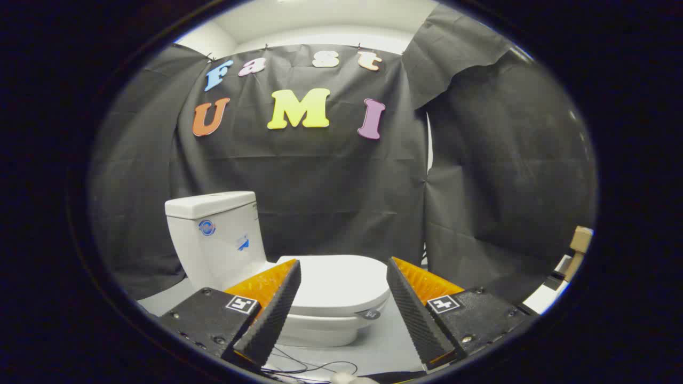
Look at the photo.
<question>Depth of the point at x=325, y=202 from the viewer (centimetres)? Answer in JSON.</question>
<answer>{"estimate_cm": 109.6}</answer>
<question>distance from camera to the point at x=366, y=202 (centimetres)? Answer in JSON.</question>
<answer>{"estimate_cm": 112.1}</answer>
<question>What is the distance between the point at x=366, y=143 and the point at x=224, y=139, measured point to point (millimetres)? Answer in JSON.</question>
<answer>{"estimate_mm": 975}</answer>
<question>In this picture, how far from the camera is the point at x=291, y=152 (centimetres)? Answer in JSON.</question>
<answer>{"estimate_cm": 98.1}</answer>
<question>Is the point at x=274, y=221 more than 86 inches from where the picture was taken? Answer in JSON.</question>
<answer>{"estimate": false}</answer>
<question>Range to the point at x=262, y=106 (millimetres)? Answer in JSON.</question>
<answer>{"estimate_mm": 908}</answer>
